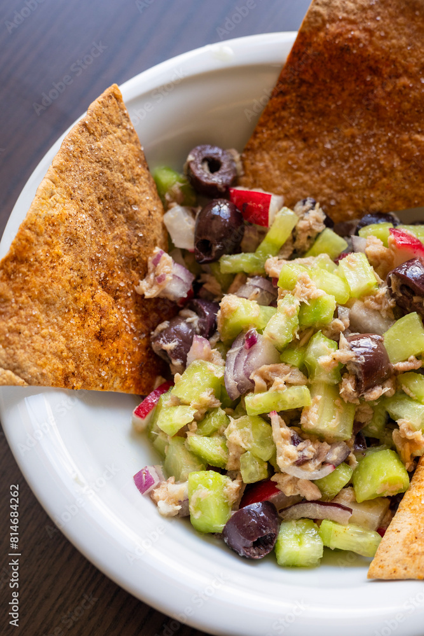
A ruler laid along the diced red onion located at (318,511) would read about 1.8 centimetres.
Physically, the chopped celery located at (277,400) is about 1.7 centimetres in length.
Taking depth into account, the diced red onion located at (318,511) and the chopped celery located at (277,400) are 3.1 centimetres apart.
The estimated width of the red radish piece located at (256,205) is 1.0 centimetres.
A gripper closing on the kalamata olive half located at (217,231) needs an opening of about 1.4 centimetres.
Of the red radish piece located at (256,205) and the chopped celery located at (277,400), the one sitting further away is the red radish piece.
